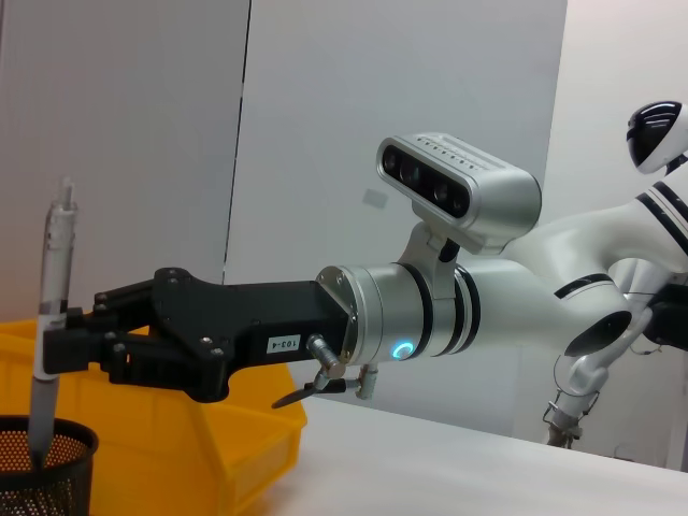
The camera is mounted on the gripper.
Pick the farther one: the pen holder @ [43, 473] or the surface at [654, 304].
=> The surface at [654, 304].
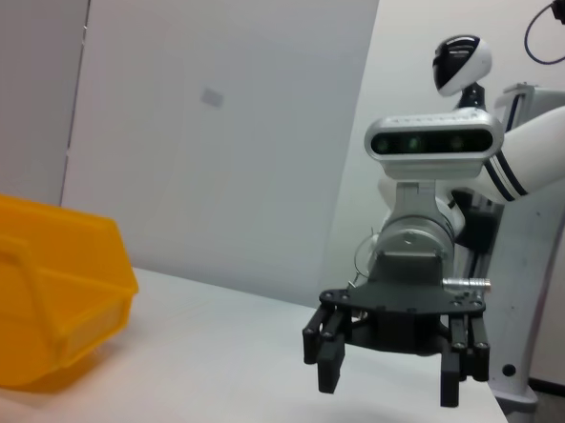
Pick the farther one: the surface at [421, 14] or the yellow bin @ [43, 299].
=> The surface at [421, 14].
